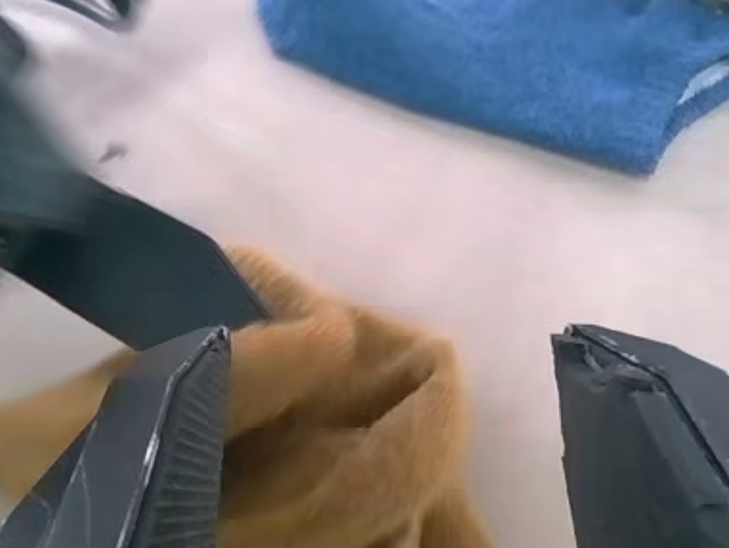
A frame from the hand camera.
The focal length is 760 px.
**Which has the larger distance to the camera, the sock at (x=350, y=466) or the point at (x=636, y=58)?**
I think the point at (x=636, y=58).

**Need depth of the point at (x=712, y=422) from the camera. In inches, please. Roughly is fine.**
Looks like 3in.

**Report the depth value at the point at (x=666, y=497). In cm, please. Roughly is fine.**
Approximately 7cm.

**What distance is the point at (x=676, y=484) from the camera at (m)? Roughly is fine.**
Estimated at 0.07m.

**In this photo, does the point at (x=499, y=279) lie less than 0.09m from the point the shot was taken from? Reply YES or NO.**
NO

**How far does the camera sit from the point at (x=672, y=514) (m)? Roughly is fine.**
That's 0.07m.

